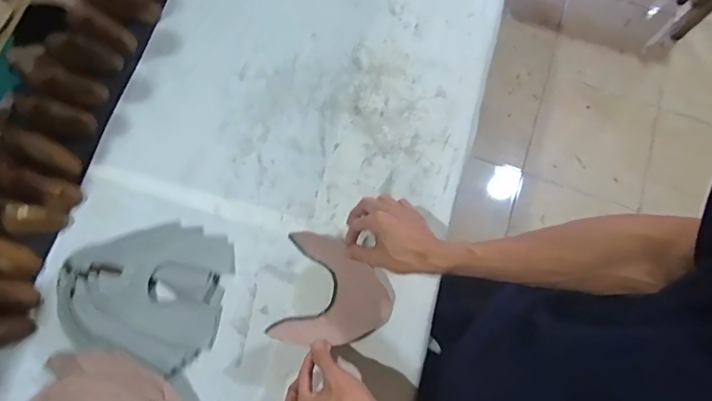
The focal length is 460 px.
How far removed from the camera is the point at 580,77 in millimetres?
1674

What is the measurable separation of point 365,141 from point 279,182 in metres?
0.156

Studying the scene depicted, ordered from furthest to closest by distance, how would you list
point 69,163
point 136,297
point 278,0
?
point 278,0 → point 69,163 → point 136,297

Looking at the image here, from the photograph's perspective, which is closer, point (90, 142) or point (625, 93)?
point (90, 142)

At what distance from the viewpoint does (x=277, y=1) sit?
797mm

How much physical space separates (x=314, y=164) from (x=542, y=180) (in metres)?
1.103

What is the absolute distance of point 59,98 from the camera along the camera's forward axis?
0.711 meters

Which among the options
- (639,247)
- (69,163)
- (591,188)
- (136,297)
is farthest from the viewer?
(591,188)

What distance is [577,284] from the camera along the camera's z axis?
45.9 centimetres

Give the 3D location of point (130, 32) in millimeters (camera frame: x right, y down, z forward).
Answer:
(-387, -287, 781)

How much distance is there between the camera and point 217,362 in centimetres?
66.0

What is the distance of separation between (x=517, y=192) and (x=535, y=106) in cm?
34.3

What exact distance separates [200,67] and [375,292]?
48.5 cm

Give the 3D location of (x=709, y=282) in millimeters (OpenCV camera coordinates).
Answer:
(214, 50, 276)

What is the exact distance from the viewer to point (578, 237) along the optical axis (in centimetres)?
44.6

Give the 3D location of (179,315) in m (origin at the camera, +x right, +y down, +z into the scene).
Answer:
(-0.254, 0.164, 0.654)

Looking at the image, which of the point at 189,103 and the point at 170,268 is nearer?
the point at 170,268

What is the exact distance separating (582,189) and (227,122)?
4.296 ft

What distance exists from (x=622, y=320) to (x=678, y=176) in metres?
1.709

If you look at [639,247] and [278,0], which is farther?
[278,0]

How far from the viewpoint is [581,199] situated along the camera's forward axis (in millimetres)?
1588

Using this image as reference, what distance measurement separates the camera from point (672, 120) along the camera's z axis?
5.646ft

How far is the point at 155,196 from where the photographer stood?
71.5cm
